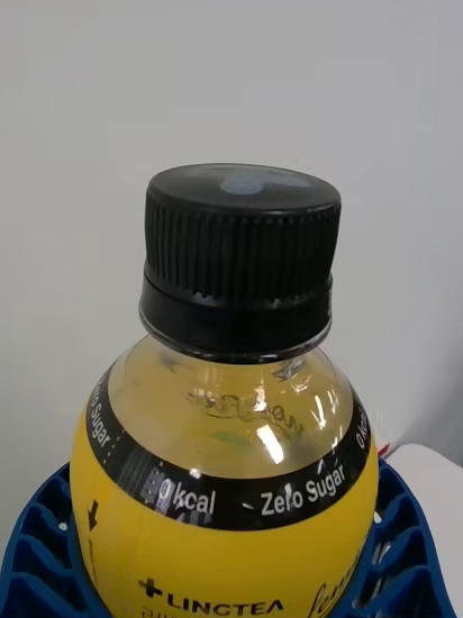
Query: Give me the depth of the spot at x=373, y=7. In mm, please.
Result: 272 millimeters.
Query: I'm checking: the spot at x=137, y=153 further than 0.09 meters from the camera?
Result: Yes.
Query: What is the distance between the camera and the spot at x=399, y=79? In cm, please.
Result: 32.2 centimeters.
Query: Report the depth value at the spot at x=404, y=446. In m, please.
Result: 0.686 meters.
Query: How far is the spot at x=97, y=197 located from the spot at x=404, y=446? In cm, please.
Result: 64.3 centimeters.
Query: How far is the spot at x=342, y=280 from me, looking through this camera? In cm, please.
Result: 37.7 centimeters.
